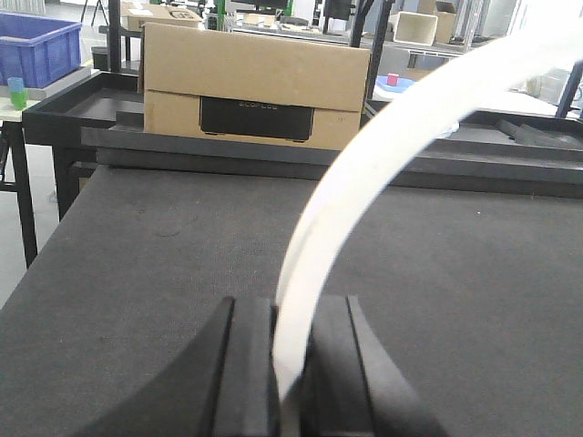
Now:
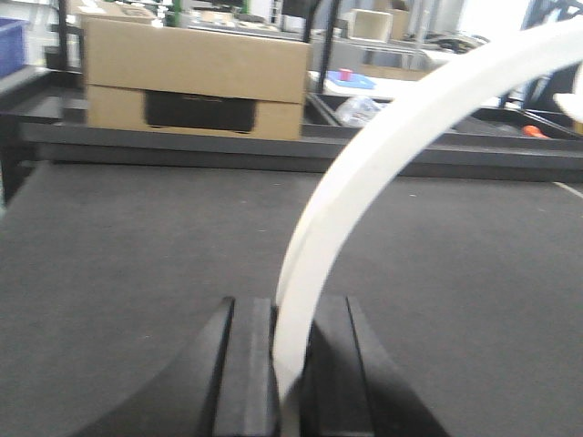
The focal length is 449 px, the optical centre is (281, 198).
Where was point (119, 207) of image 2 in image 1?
[176, 215]
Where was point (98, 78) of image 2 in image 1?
[154, 83]
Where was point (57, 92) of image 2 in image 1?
[109, 94]
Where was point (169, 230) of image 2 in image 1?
[227, 242]
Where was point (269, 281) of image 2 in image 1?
hidden
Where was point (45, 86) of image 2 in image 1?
[97, 88]
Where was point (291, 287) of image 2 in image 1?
moved
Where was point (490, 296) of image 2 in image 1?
[571, 327]
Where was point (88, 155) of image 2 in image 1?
[144, 160]
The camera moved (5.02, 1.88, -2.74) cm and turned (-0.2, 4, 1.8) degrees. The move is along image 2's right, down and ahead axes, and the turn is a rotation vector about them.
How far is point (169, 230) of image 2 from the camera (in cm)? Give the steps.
Match in image 1: (227, 242)
Lens distortion: small
With the camera's turn undone = (227, 242) rotated by (0.2, -4, -1.8) degrees = (196, 243)
Parallax in x = 196 - 169 = 27 px
Pixels from centre = 196 - 281 = -85 px
Depth = (focal length * move right - pixels from centre * move ahead) / parallax = (449 * 5.02 - (-85) * (-2.74)) / 27 = (2253.98 - 232.9) / 27 = 2021.08 / 27 = 74.9 cm
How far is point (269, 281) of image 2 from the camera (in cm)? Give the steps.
Match in image 1: hidden, so can't triangulate
Estimated depth: about 65.8 cm
